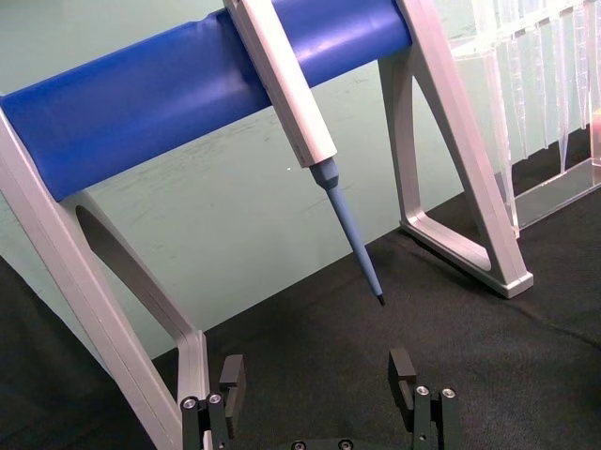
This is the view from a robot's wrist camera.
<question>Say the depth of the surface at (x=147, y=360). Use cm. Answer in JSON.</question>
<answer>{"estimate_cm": 24.7}</answer>
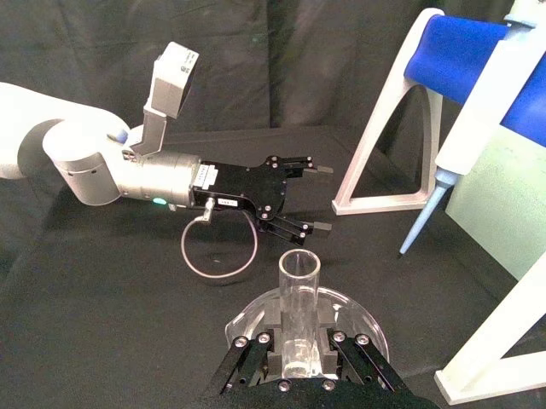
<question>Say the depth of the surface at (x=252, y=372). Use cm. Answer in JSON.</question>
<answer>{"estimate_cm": 12.0}</answer>
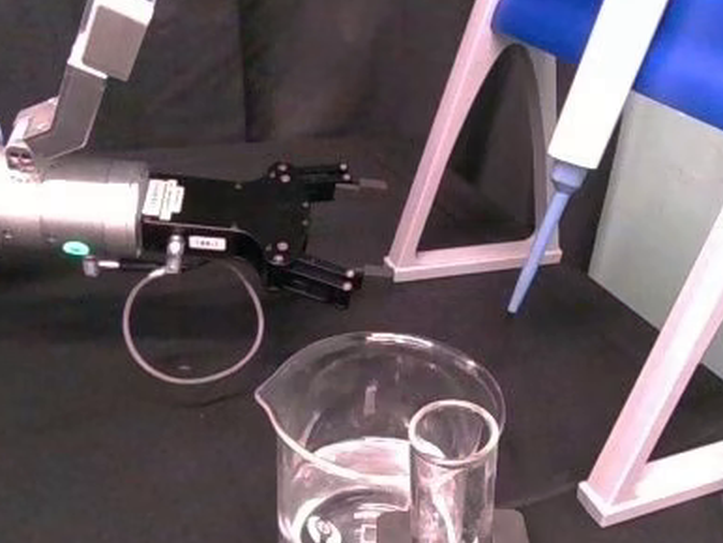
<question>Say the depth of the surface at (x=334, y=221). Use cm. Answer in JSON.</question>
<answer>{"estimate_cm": 71.9}</answer>
